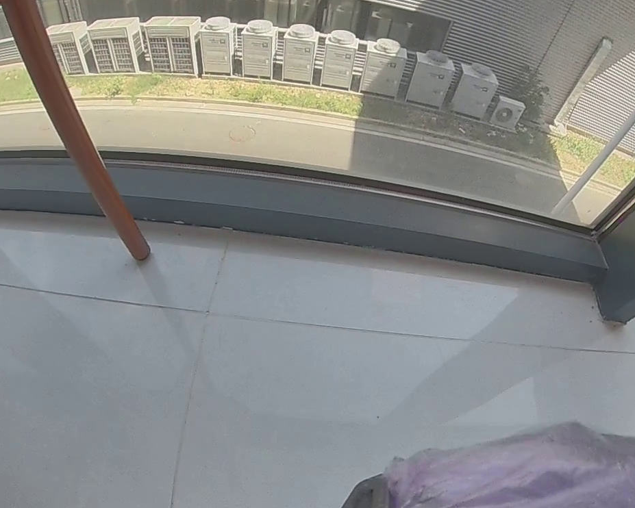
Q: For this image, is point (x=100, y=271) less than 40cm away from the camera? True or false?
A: false
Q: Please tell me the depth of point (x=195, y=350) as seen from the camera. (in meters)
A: 0.434m
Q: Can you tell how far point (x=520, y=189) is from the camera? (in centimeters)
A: 52.7cm
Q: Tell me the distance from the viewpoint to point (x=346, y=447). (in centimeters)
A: 37.4cm
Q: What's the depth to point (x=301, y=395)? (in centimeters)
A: 40.9cm
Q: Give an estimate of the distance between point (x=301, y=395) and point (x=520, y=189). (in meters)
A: 0.466m
